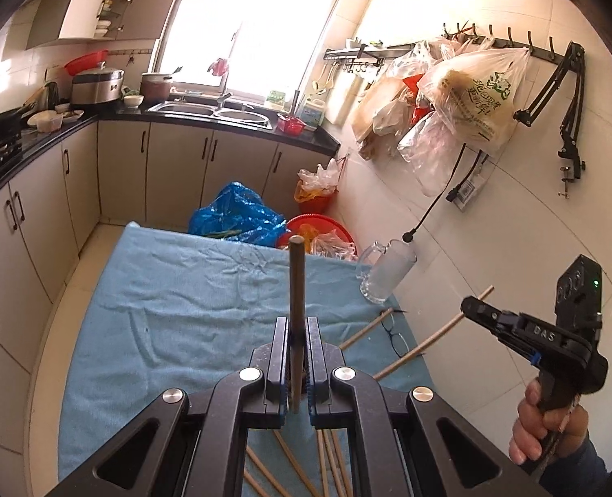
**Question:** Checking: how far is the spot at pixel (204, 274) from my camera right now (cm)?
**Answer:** approx. 47.4 cm

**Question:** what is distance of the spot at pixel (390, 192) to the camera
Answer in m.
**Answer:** approx. 0.917 m

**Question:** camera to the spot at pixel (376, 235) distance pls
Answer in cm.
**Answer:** approx. 97.0 cm

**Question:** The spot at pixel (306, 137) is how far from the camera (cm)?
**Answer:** approx. 141.1 cm

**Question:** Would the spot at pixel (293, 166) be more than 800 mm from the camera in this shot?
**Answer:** yes

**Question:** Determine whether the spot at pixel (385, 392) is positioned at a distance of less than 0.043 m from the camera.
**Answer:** no

